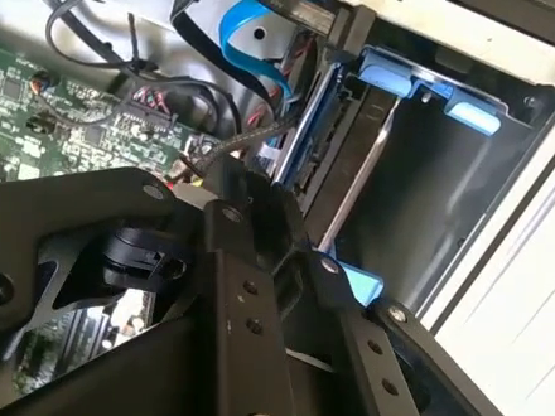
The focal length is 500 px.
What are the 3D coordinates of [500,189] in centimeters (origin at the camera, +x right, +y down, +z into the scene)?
(7.5, -0.6, 17.5)

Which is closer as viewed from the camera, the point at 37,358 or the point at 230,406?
the point at 230,406

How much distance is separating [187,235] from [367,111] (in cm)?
8.9

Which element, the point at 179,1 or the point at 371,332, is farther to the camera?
the point at 179,1

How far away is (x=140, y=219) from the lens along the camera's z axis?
0.329ft

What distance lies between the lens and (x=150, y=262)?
105 millimetres

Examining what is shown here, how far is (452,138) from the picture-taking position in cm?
23.4

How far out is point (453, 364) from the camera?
0.348ft

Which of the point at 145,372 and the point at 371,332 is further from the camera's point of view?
the point at 371,332

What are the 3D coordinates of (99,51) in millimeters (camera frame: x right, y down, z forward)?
(-109, -96, 295)

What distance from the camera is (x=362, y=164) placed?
7.15 inches

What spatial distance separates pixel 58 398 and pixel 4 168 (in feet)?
1.03

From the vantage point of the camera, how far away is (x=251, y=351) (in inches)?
2.98

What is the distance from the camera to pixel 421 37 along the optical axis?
162mm

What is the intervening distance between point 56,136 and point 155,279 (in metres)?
0.25

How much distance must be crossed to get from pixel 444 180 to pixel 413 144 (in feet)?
0.18

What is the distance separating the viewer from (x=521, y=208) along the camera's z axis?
171mm
